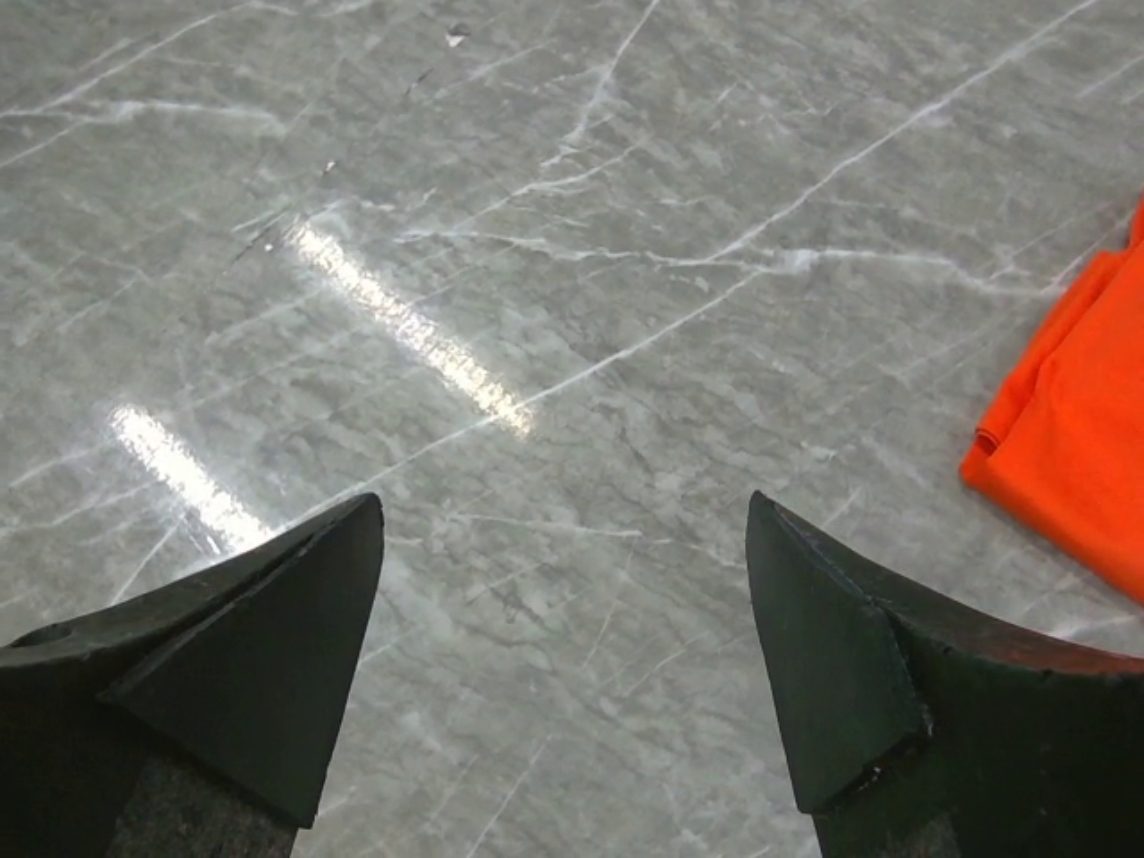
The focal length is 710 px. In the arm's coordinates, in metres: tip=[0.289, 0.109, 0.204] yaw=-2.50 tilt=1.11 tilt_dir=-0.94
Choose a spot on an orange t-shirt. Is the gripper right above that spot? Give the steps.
Orange t-shirt: at (1055, 456)
Where the gripper would land: (579, 556)
Offset right in the image ≈ 0.224 m
Offset up in the image ≈ 0.044 m
Image right, in the arm's axes = (cos(yaw), sin(yaw)) = (cos(-2.50), sin(-2.50)) = (-0.801, -0.598)
Image up, in the arm's axes = (-sin(yaw), cos(yaw)) = (0.598, -0.801)
Move = offset right * image right + offset up * image up = 0.224 * (-0.801, -0.598) + 0.044 * (0.598, -0.801) = (-0.153, -0.169) m
Goal = tip + move = (0.289, 0.109) + (-0.153, -0.169) = (0.136, -0.060) m
Distance to move = sqrt((-0.153)^2 + (-0.169)^2) = 0.228 m
Lined up (within 0.02 m)? 0.228 >= 0.02, so no
